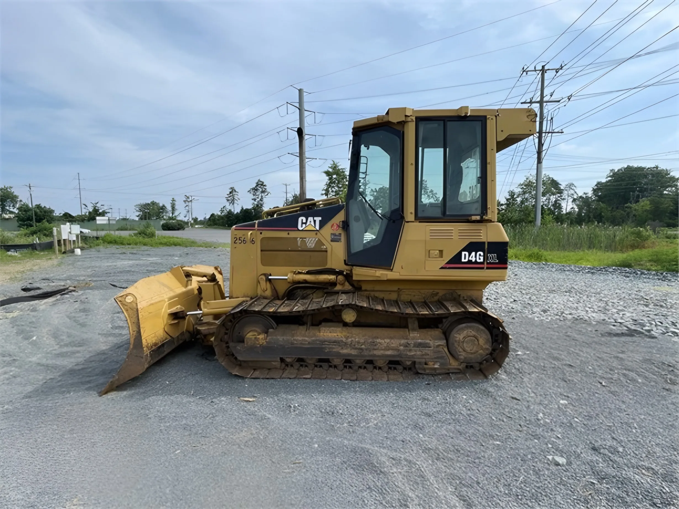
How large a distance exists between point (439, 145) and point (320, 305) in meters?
2.12

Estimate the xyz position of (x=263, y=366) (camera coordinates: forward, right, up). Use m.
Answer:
(4.11, -0.83, -1.22)

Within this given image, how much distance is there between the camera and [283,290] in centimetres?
469

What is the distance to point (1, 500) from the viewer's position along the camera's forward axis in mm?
2293

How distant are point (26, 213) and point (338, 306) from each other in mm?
62120

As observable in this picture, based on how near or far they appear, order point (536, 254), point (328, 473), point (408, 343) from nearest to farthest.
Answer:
point (328, 473), point (408, 343), point (536, 254)

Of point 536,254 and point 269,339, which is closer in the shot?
point 269,339

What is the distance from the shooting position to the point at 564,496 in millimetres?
2296

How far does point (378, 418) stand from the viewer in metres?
3.19

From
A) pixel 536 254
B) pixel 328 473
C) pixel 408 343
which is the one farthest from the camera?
pixel 536 254

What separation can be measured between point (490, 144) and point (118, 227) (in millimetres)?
58633

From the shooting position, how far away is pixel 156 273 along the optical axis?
12999mm

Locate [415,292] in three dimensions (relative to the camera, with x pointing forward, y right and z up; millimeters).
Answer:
(4336, 872, -438)

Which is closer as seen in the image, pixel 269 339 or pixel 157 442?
pixel 157 442

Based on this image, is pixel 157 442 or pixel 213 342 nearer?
pixel 157 442

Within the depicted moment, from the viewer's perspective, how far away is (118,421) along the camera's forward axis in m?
3.17

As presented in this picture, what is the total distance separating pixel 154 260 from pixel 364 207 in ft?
52.8

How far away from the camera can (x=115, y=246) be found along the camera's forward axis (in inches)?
1078

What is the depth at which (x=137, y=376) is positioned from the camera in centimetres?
405

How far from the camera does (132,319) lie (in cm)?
396

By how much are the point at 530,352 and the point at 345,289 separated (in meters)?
2.54

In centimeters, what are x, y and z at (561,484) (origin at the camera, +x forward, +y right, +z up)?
(240, 141, -147)

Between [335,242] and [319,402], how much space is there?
71.5 inches
